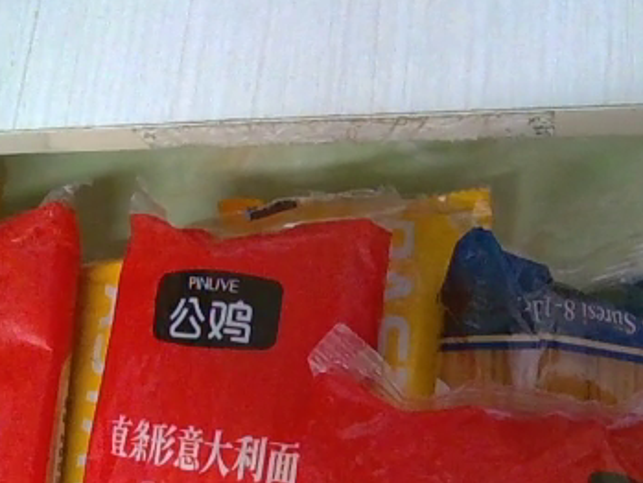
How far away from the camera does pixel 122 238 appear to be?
27.6 centimetres

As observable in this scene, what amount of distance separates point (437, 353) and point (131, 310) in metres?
0.091

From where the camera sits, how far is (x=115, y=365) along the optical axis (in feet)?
0.689

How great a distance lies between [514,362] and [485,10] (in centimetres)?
9.1

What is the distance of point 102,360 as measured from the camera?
0.231 m

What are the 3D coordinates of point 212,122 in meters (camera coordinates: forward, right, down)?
(0.205, -0.031, -0.033)

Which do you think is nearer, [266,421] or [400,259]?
[266,421]

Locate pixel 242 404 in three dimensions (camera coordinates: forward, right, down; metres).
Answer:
(0.187, -0.021, 0.043)

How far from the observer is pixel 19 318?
220 mm

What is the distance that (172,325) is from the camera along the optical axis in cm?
20.1

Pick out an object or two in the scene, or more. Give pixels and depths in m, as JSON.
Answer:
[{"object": "blue-topped spaghetti packet", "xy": [564, 308], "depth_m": 0.189}]

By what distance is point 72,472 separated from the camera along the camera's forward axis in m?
0.222

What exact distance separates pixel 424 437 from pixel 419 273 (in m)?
0.072

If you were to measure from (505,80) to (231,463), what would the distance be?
0.395 ft

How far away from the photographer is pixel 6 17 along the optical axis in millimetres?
238

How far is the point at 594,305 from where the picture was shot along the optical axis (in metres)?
0.193

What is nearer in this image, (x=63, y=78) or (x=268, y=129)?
(x=268, y=129)
